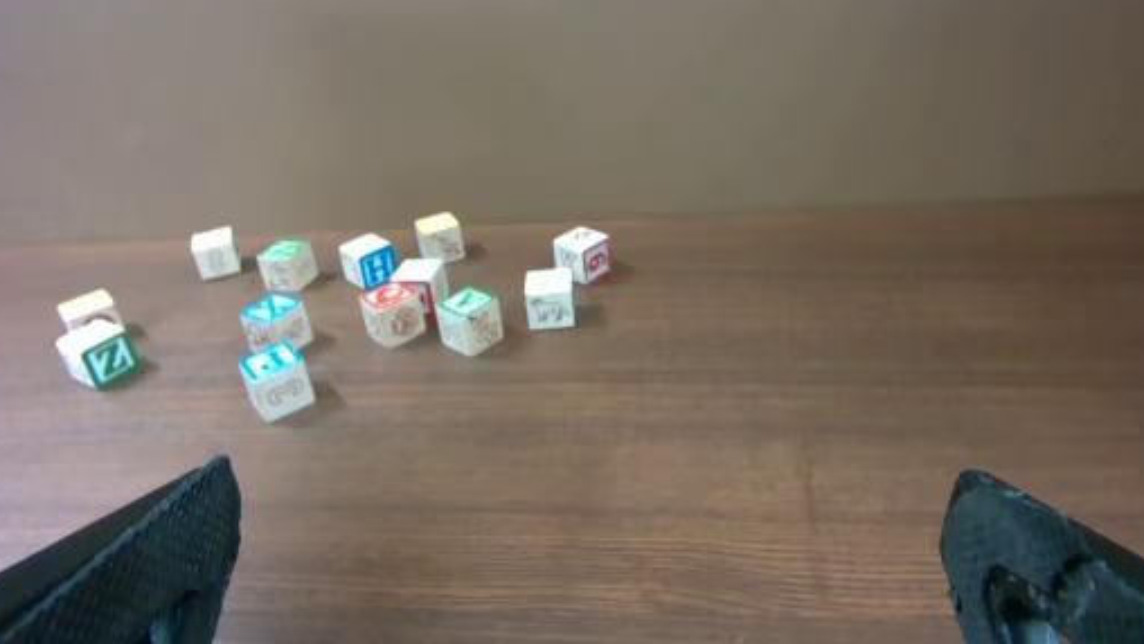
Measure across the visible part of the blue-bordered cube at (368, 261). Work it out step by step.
Actual size ≈ 4.3 cm
Edges: (343, 271), (395, 251)
Size in the image = √((395 - 343)² + (271 - 251)²) = 56 px
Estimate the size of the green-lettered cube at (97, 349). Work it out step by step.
Actual size ≈ 4.2 cm
Edges: (85, 324), (114, 383)
Size in the image = √((114 - 85)² + (383 - 324)²) = 66 px
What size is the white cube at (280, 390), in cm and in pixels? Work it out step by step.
Actual size ≈ 3.8 cm
Edges: (266, 351), (288, 413)
Size in the image = √((288 - 266)² + (413 - 351)²) = 66 px
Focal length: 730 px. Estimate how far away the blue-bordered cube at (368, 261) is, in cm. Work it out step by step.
Depth = focal length · actual size / size in the image = 730 · 4.3 / 56 = 56.1 cm
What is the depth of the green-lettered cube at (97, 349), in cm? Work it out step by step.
Depth = focal length · actual size / size in the image = 730 · 4.2 / 66 = 46.5 cm
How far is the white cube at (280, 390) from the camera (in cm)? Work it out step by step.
Depth = focal length · actual size / size in the image = 730 · 3.8 / 66 = 42.0 cm
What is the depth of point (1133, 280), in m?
0.47
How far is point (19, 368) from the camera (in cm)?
49.1
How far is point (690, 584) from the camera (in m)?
0.30
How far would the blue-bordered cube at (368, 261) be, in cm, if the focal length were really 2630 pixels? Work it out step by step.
Depth = focal length · actual size / size in the image = 2630 · 4.3 / 56 = 201.9 cm
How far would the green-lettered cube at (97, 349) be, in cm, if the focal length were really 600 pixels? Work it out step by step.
Depth = focal length · actual size / size in the image = 600 · 4.2 / 66 = 38.2 cm
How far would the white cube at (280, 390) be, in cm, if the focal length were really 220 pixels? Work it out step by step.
Depth = focal length · actual size / size in the image = 220 · 3.8 / 66 = 12.7 cm
